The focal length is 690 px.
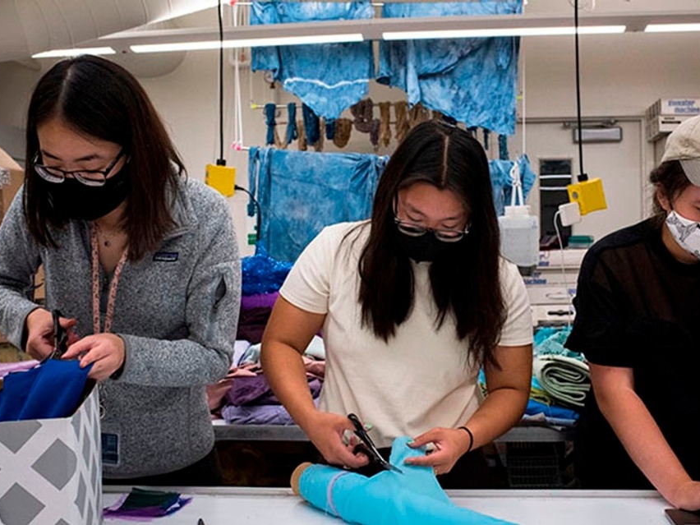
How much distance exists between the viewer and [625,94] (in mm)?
5466

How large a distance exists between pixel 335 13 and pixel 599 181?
2.02 metres

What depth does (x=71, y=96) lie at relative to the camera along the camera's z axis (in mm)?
1118

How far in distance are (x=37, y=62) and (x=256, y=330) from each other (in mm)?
4309

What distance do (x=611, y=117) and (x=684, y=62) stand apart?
70 cm

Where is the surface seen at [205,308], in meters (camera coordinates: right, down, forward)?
(-0.26, 0.08, 1.25)

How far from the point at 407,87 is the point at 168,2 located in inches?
55.8

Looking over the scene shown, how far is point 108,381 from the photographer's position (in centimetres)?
130

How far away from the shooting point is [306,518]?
1.14 meters

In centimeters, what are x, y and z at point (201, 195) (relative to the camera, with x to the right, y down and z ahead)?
(-28, -13, 131)

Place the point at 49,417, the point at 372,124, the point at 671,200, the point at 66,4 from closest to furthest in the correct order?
the point at 49,417 → the point at 671,200 → the point at 66,4 → the point at 372,124

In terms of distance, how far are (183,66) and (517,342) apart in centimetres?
514

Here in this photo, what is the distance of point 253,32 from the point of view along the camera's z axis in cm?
393

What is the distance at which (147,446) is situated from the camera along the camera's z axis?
1326 millimetres

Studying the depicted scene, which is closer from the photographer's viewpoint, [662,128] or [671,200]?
[671,200]

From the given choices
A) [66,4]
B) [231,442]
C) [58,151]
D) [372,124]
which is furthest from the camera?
[372,124]

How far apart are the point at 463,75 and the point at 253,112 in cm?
230

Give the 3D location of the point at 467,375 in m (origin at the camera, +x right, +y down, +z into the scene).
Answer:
(0.24, 0.23, 1.41)

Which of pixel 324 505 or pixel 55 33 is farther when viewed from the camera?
pixel 55 33

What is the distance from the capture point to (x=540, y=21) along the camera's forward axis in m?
3.84

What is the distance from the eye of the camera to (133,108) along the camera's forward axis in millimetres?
1164

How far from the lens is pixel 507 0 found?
4.05m

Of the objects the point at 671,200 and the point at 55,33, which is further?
the point at 55,33
